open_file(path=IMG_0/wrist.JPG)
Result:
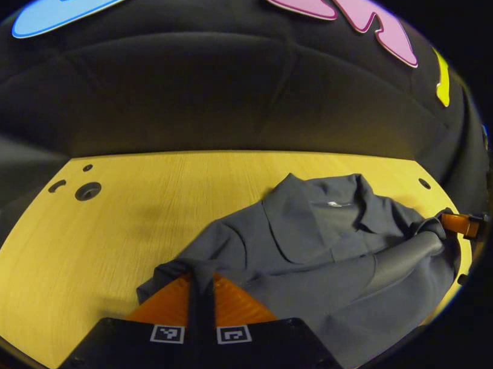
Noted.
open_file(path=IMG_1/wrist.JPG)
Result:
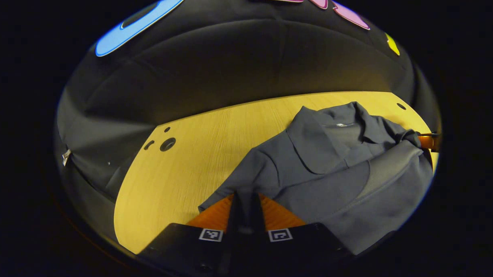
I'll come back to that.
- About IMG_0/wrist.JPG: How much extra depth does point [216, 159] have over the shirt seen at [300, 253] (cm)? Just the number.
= 15.7
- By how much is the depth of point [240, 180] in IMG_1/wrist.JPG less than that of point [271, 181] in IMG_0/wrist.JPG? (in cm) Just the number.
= 16.8
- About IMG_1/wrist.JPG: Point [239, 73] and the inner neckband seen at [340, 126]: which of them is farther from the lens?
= point [239, 73]
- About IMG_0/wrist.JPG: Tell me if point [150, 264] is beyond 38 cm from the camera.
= no
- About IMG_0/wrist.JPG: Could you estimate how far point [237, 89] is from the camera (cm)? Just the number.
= 26.8
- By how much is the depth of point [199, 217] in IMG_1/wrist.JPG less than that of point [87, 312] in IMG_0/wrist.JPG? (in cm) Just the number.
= 2.0
